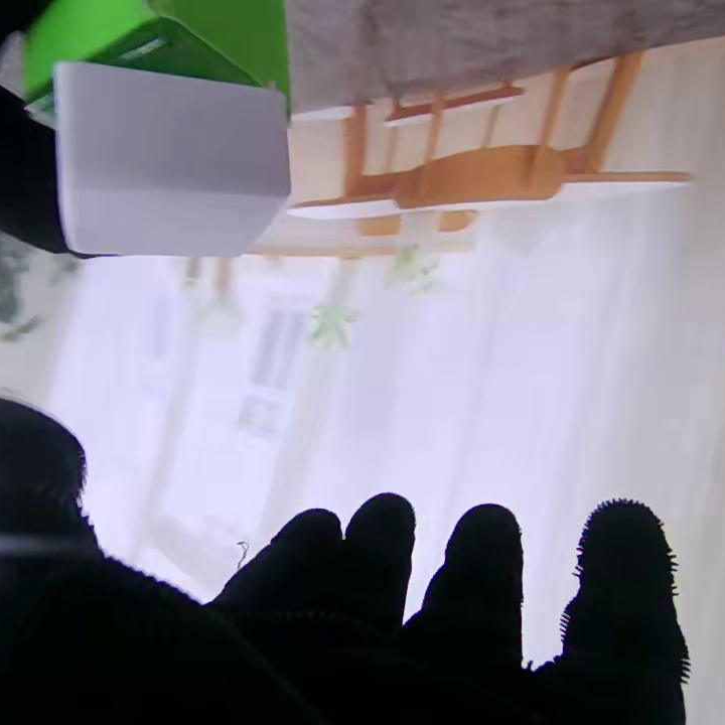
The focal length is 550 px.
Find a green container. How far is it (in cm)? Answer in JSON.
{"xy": [198, 38], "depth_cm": 13.8}
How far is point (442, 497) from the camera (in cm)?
47.0
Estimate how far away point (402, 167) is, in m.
0.588
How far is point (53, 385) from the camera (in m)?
0.965
